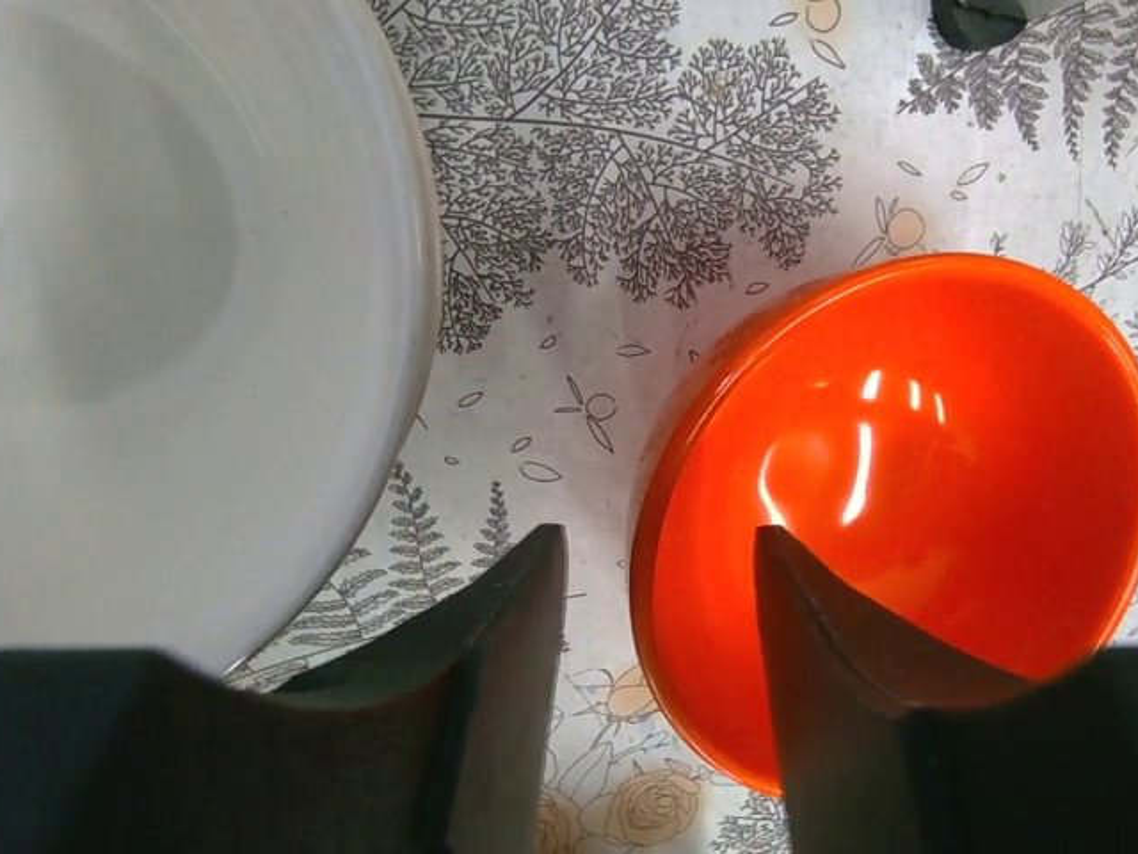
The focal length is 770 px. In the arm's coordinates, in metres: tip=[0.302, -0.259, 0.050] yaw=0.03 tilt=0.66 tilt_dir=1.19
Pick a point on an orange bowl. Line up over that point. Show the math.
Orange bowl: pixel (914, 418)
Spot straight below the gripper: (619, 471)
Error right in the picture: about 0.063 m
Error up in the picture: about 0.014 m
Picture right, in the arm's axes = (cos(yaw), sin(yaw)) = (cos(0.03), sin(0.03)) = (1.000, 0.030)
Picture up, in the arm's axes = (-sin(yaw), cos(yaw)) = (-0.030, 1.000)
Move = error right * picture right + error up * picture up = 0.063 * (1.000, 0.030) + 0.014 * (-0.030, 1.000) = (0.063, 0.016) m
Target = tip + move = (0.302, -0.259) + (0.063, 0.016) = (0.365, -0.243) m
Distance to move = sqrt(0.063^2 + 0.016^2) = 0.065 m
Already lined up (within 0.02 m)? 0.065 >= 0.02, so no
